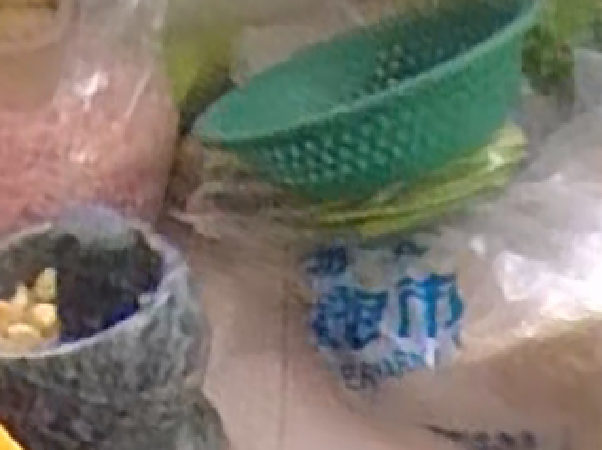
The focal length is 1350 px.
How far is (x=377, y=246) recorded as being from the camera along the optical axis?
0.84 meters

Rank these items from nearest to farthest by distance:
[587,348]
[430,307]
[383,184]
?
[587,348]
[430,307]
[383,184]

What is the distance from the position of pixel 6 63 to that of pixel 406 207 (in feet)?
1.13

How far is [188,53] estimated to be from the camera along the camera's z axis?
1.26 metres

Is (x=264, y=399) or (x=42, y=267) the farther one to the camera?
(x=264, y=399)

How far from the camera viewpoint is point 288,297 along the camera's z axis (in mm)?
878

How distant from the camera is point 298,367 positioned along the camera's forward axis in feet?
2.85

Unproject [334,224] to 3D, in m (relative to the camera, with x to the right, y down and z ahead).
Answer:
(0.022, -0.001, 0.875)

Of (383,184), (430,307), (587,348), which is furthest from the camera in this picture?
(383,184)

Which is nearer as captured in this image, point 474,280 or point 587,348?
point 587,348

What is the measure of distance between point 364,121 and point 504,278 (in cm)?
12.8

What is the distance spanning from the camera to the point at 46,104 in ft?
3.23

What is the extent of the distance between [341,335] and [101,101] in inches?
10.96

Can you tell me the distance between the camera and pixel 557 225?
805mm

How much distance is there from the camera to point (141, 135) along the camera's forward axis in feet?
3.29

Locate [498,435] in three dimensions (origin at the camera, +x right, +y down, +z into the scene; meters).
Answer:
(0.113, 0.120, 0.765)

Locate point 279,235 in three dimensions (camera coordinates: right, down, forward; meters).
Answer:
(-0.014, 0.007, 0.911)

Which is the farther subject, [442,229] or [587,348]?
[442,229]

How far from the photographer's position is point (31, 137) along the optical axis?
97.4 cm

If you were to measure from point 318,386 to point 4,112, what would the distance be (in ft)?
1.04

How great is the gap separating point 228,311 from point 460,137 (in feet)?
0.65

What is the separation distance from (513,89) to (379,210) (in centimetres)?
14.8

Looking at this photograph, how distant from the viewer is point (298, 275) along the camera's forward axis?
0.87 m
